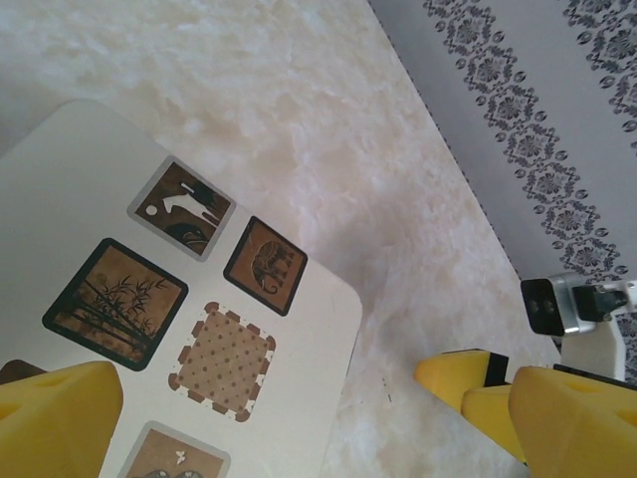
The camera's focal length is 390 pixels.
Compared with the spot at pixel 250,438, the spot at pixel 276,286 is farther from the lens by 31 millimeters.
The scene depth at the lid at 310,330 is 199 millimeters.
Between the spot at pixel 372,310 and the spot at pixel 301,313, the one more in the foreground is the spot at pixel 301,313.
Of the spot at pixel 157,157 and the spot at pixel 335,227, the lower depth value goes to the spot at pixel 157,157.
